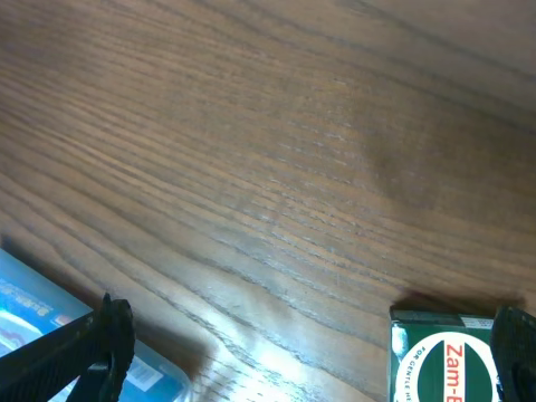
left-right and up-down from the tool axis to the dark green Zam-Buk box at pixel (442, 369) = right 65 millimeters, down 81 millimeters
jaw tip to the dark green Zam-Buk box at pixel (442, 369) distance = 119 millimeters
